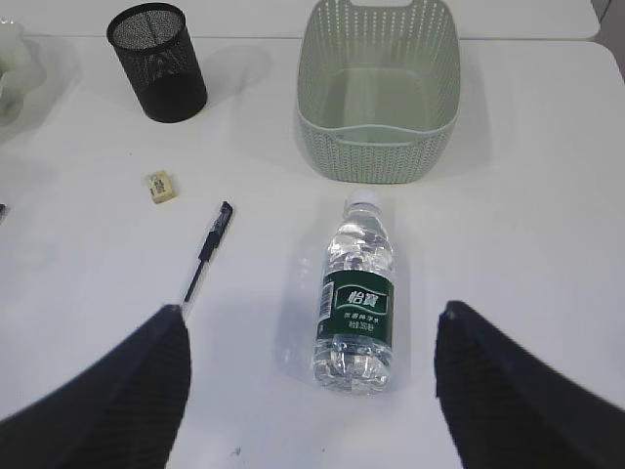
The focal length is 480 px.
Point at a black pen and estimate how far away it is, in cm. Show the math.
Location: (216, 234)
Opposite edges: (184, 303), (229, 204)
Span in pixels = sqrt((229 - 184)**2 + (303 - 204)**2) = 109 px
Physical span ~ 10.7 cm
Distance from the camera = focal length * physical span / span in pixels = 480 * 10.7 / 109 = 47.1 cm
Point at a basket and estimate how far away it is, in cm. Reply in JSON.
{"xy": [378, 80], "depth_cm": 57.9}
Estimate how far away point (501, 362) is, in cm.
8.8
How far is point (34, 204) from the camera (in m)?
0.51
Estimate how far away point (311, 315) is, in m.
0.43
